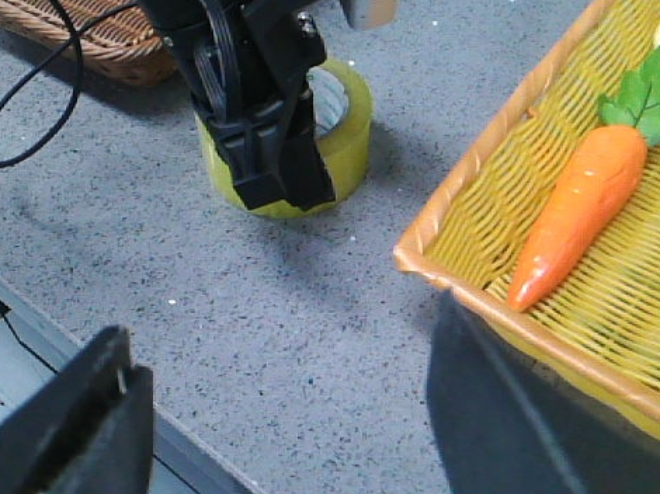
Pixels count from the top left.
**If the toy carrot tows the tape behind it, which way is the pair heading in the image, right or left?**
right

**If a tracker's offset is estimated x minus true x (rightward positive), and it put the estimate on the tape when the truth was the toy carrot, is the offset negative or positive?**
negative

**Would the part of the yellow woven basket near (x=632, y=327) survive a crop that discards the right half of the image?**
no

